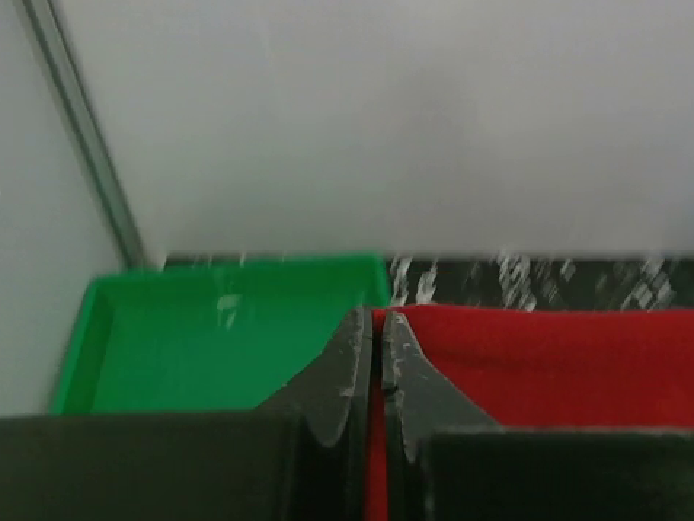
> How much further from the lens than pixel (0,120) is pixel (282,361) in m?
0.161m
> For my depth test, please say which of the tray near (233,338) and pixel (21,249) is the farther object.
The tray near (233,338)
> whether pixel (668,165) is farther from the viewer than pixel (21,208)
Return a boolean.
True
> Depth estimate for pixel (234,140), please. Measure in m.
0.707m
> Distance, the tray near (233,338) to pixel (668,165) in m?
0.615m
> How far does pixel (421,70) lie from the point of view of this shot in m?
0.635m
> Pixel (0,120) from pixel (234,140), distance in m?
0.244m
